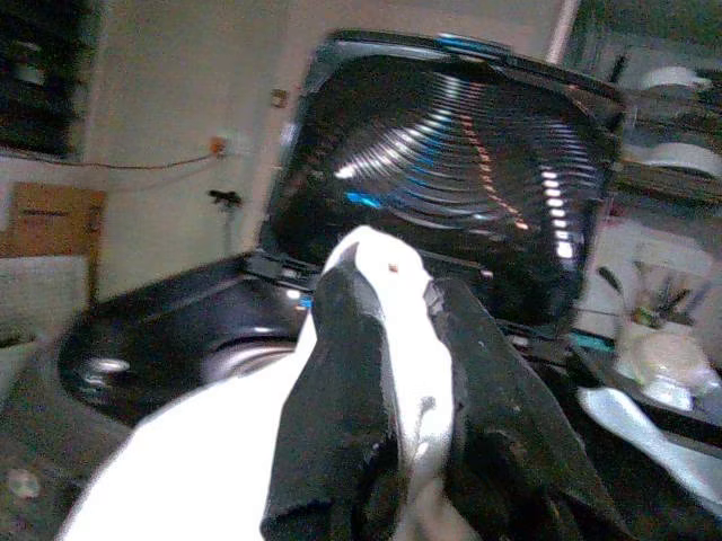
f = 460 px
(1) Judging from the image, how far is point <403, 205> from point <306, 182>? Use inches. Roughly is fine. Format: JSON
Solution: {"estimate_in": 6}
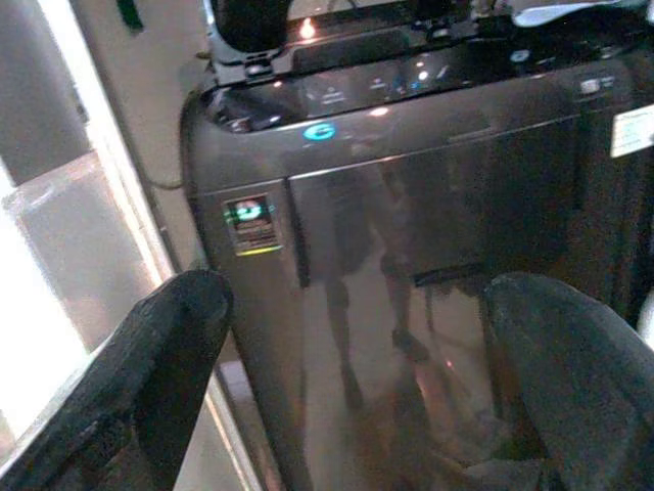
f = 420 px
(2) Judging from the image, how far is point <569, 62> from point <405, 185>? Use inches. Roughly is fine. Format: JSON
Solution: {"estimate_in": 9}
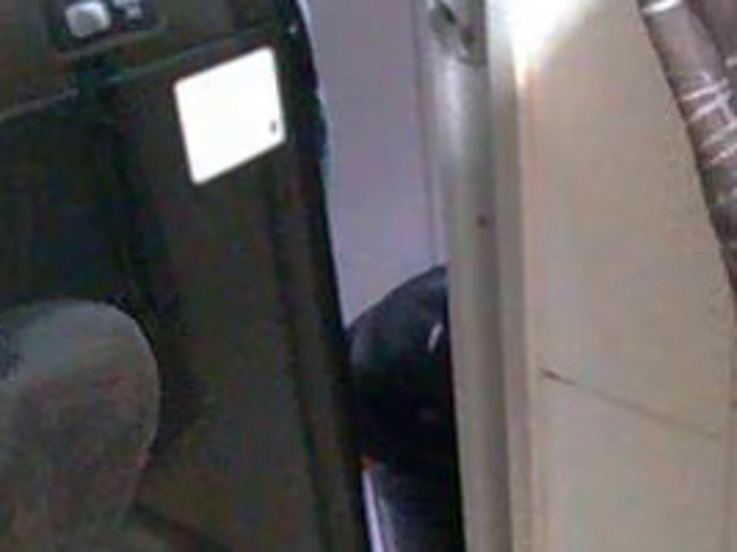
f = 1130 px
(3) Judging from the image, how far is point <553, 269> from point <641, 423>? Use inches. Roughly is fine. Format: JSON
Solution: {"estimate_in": 4}
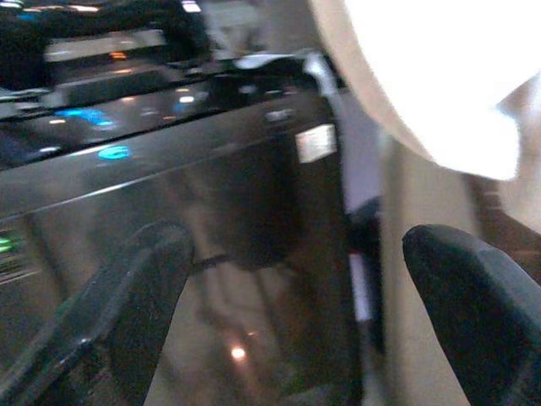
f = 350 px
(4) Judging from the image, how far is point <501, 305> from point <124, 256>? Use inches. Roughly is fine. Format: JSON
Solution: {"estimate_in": 3}
